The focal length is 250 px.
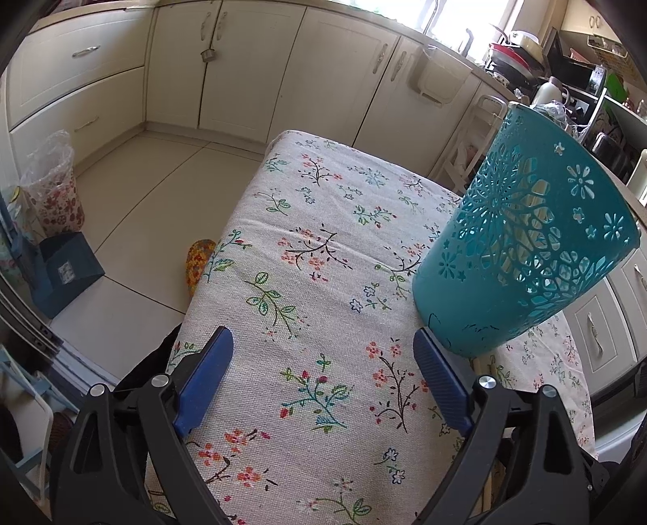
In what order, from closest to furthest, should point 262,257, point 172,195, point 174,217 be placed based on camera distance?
point 262,257, point 174,217, point 172,195

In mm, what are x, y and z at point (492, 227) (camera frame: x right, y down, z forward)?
(95, -19, 114)

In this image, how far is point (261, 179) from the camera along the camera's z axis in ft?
0.703

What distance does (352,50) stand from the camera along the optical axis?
2.210 ft

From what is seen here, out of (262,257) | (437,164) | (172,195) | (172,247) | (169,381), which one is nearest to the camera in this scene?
(169,381)

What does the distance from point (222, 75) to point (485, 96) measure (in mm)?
1071

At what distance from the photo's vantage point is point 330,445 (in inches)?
3.86

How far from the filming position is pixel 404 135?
35.56 inches

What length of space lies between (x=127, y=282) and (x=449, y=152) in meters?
1.250

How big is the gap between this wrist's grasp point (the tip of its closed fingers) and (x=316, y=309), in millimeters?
20

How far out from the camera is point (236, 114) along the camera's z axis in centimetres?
92.1

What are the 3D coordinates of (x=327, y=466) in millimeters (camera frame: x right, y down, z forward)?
(3, 98, 90)

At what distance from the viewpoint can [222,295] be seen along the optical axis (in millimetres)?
133

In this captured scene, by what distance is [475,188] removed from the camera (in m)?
0.131

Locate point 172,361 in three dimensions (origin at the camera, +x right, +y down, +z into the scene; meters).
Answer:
(-0.075, 0.049, 0.101)

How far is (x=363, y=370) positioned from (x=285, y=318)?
0.054 meters

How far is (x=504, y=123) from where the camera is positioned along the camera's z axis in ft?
0.330

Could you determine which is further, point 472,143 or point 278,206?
point 472,143

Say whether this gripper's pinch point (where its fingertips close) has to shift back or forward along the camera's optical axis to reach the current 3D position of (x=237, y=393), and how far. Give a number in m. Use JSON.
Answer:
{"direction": "back", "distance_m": 0.029}

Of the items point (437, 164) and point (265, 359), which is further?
point (437, 164)

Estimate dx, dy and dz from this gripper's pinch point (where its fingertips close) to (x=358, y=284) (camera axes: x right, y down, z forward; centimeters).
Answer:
(2.6, -1.9, 4.3)

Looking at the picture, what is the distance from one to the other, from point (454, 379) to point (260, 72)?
3.656ft

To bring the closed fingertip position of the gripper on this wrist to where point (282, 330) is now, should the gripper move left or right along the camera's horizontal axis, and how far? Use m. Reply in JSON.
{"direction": "left", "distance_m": 0.022}

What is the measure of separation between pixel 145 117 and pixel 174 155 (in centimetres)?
40.3

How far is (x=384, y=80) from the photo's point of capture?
74.8 cm

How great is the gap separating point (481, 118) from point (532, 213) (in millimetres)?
901

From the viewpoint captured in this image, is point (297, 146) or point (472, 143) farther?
point (472, 143)
